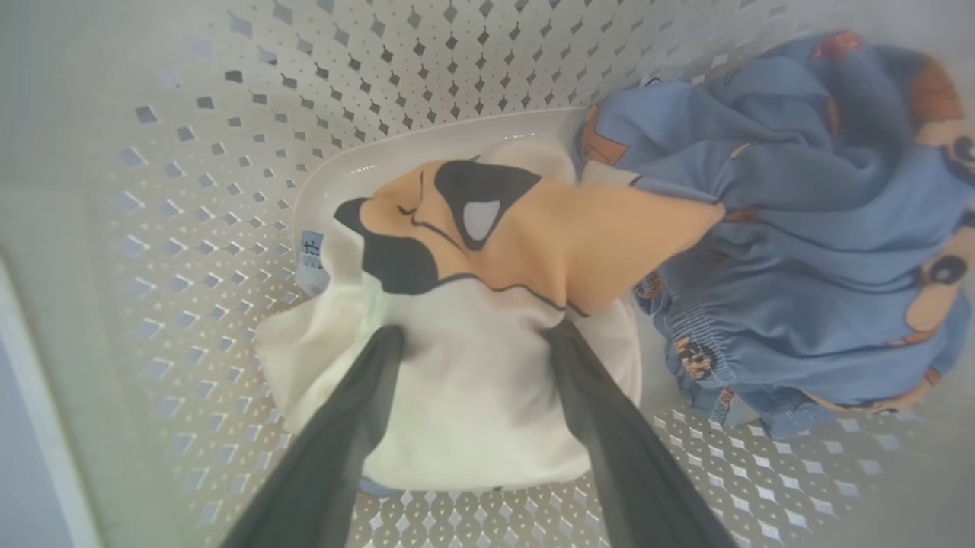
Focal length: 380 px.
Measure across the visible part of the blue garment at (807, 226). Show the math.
Physical size ~ 13.1 cm
Endpoints: (745, 63), (874, 401)
Apparent size = sqrt((874 - 745)**2 + (401 - 63)**2) = 362 px
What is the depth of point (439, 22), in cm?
13.5
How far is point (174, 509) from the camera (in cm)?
10.2
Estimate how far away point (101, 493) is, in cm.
8.6
